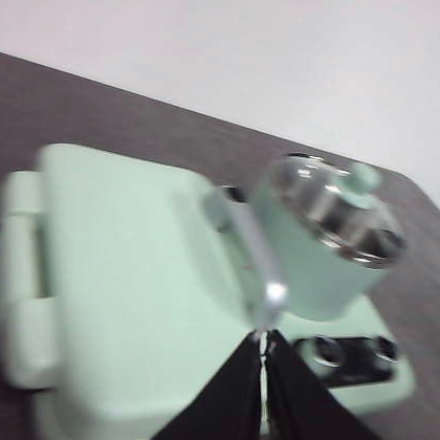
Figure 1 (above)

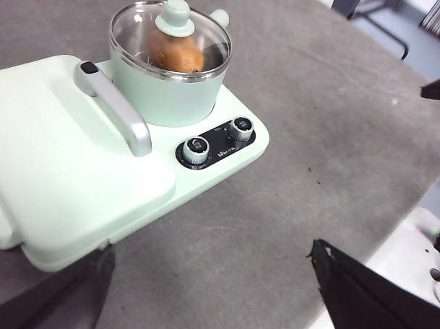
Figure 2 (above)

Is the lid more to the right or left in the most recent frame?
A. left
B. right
A
